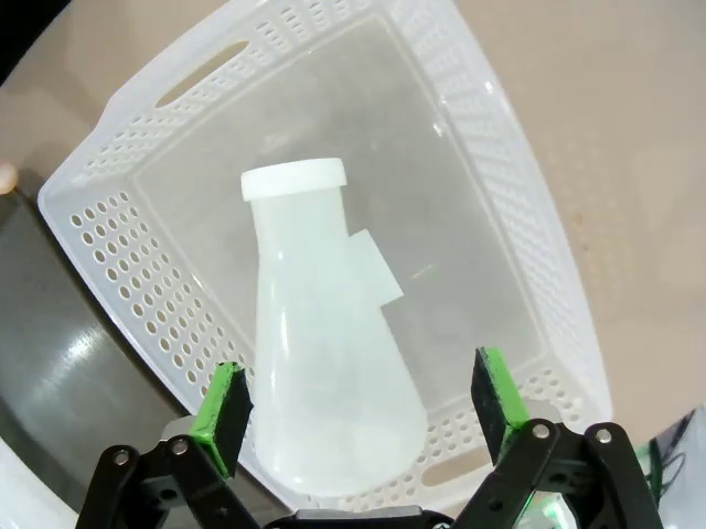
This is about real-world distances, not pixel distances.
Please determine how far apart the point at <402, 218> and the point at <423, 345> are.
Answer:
9cm
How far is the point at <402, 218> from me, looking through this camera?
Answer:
24cm
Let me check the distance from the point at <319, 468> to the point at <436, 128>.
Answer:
20cm
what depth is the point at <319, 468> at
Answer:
19cm
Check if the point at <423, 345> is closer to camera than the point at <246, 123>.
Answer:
no
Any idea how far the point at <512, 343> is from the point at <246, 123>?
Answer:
23cm
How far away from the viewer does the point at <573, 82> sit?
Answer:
20cm
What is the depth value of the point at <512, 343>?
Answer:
27cm
